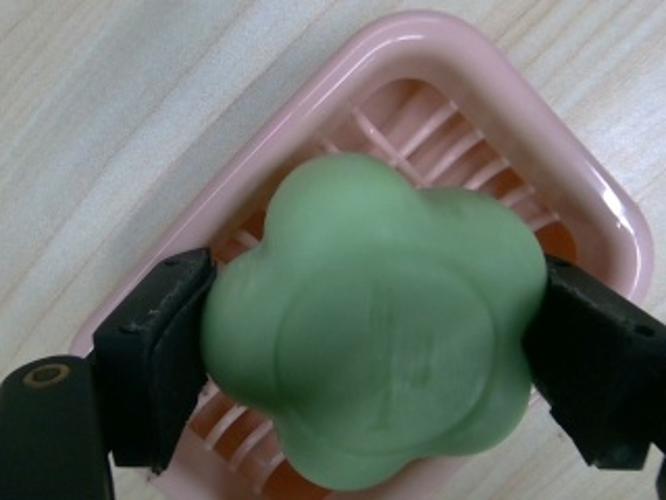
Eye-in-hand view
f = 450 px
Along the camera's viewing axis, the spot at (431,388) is 2.9 inches out.
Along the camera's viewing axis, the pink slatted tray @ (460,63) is 3.7 inches out.
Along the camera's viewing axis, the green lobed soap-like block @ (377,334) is 2.7 inches out.
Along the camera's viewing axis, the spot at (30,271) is 5.1 inches out.
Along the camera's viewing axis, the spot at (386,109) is 4.4 inches out.
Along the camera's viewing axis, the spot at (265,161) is 3.8 inches out.
